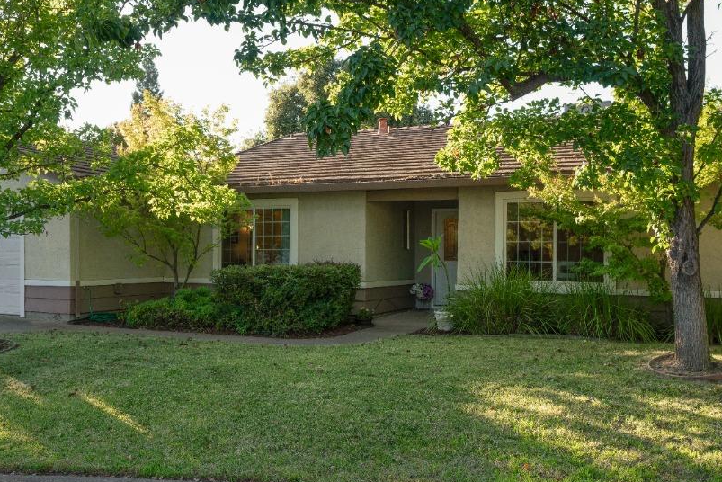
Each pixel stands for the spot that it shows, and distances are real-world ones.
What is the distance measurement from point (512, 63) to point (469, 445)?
3364 mm

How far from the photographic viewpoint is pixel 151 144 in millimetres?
11926

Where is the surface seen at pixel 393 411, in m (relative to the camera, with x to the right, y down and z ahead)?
(0.31, 1.60, 7.18)

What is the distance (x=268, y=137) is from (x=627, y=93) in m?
31.3

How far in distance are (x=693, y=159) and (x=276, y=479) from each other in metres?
6.30

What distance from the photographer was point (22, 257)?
52.1 feet

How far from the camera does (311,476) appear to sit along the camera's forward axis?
5.52m

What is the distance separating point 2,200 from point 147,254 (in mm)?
4990

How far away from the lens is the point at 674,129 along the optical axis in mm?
8525

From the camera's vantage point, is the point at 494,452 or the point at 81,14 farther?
the point at 81,14

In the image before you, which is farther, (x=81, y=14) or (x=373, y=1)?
(x=81, y=14)

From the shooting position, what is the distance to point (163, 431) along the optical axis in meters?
6.83

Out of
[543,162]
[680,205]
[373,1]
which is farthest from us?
[543,162]

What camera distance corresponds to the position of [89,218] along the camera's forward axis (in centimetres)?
1567

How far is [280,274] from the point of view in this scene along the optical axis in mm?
13169

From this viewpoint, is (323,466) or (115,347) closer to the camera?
(323,466)

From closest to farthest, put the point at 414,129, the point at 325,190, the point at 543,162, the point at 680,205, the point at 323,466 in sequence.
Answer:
1. the point at 323,466
2. the point at 680,205
3. the point at 543,162
4. the point at 325,190
5. the point at 414,129

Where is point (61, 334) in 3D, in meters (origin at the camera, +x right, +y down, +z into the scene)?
(-4.78, 1.51, 12.66)

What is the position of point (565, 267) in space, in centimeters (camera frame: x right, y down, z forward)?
(361, 47, 1338)

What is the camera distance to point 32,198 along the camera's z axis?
35.4 feet

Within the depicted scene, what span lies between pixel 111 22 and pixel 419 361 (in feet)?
17.1

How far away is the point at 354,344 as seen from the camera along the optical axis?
11502mm

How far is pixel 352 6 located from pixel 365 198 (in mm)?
7746
